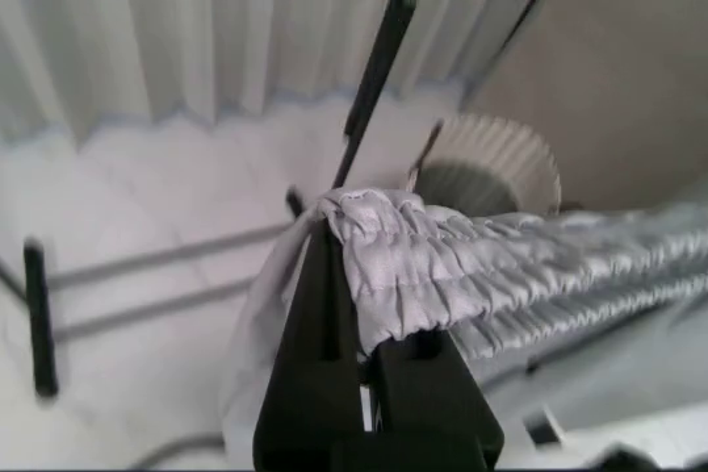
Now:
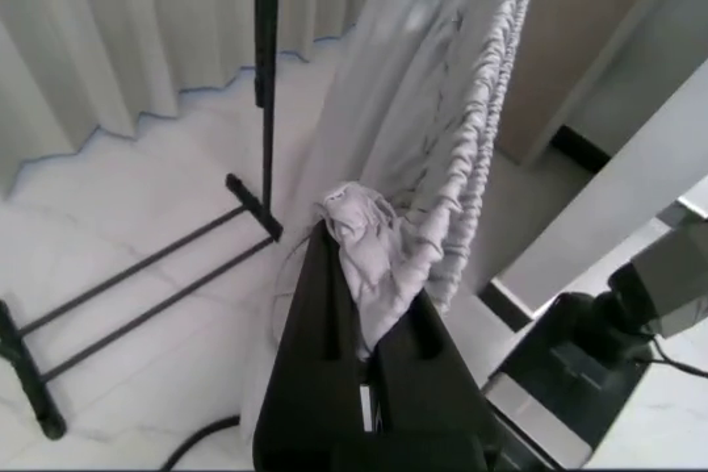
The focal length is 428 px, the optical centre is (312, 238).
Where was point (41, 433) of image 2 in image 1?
[33, 389]
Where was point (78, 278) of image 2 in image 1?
[117, 246]
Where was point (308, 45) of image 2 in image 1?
[408, 83]
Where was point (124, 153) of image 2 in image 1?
[198, 137]
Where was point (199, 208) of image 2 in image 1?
[252, 213]
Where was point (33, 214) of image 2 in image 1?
[96, 171]
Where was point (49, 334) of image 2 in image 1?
[73, 296]
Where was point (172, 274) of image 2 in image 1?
[207, 271]
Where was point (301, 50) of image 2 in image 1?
[400, 87]
